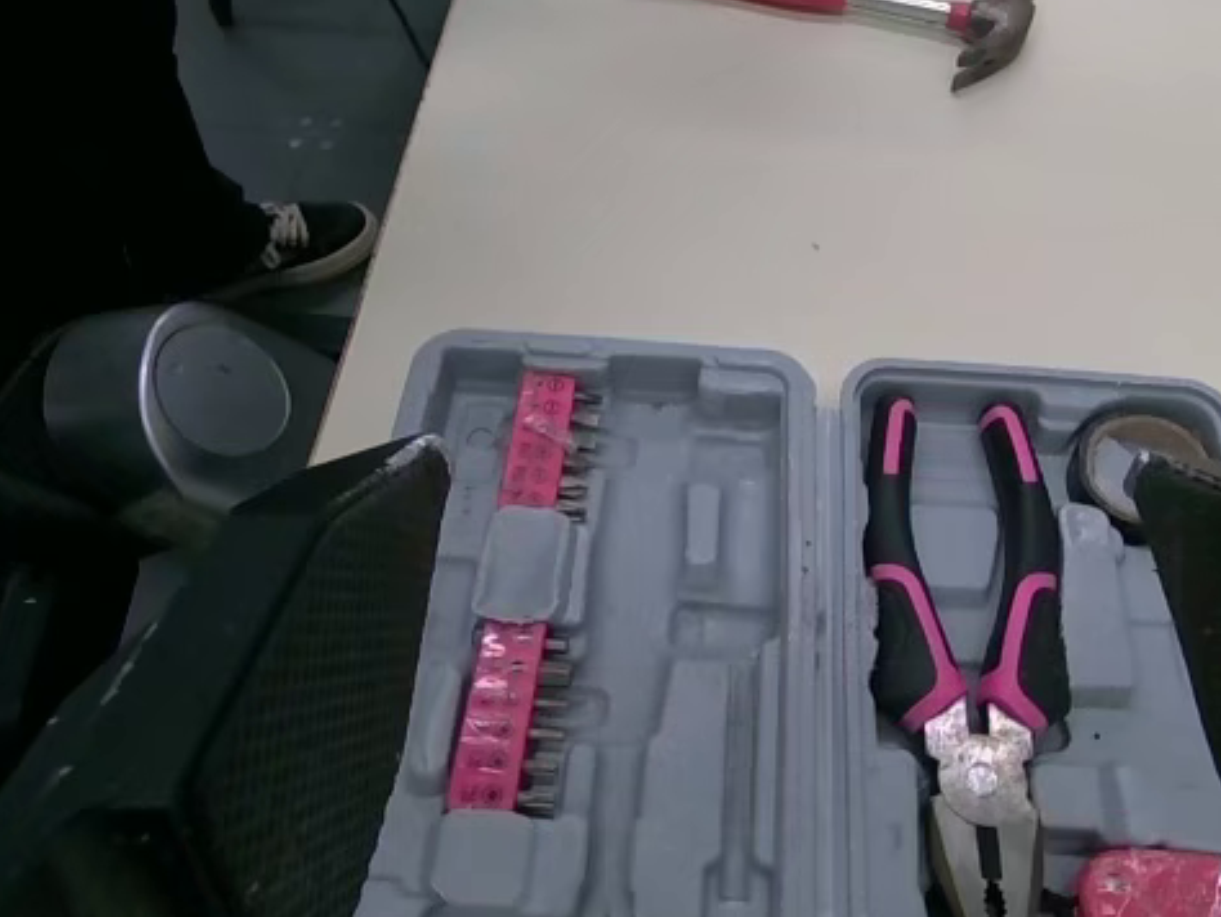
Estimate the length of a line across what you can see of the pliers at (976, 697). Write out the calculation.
True span ≈ 4.9 cm
Endpoints: (877, 704), (1070, 692)
Span in the image = √((1070 - 877)² + (704 - 692)²) = 193 px
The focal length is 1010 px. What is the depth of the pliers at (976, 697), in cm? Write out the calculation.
Depth = focal length × true span / span in the image = 1010 × 4.9 / 193 = 25.6 cm
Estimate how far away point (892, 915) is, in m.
0.231
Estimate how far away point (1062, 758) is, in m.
0.253
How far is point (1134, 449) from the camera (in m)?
0.306
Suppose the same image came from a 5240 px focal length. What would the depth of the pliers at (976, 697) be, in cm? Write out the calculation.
Depth = focal length × true span / span in the image = 5240 × 4.9 / 193 = 133.0 cm
